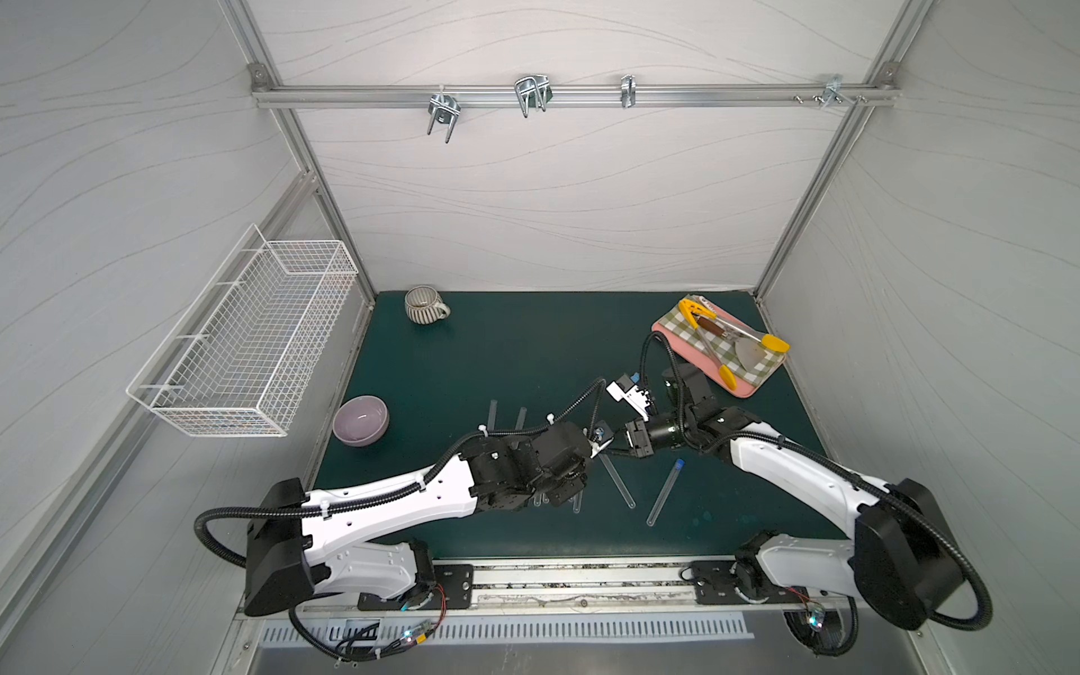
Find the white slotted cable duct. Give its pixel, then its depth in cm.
(728, 625), 71.7 cm
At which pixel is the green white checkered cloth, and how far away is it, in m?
(739, 352), 1.076 m
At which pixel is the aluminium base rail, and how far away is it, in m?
(499, 583), 0.761 m
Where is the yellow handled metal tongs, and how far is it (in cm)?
(694, 311), 116.4 cm
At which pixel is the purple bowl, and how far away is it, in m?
(363, 421), 0.938 m
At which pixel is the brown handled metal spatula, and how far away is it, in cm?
(750, 353), 108.9 cm
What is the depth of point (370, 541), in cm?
44.9
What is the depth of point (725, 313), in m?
1.182
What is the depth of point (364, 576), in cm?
53.6
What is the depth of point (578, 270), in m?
1.218
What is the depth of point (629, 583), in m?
0.765
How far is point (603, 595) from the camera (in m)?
0.740
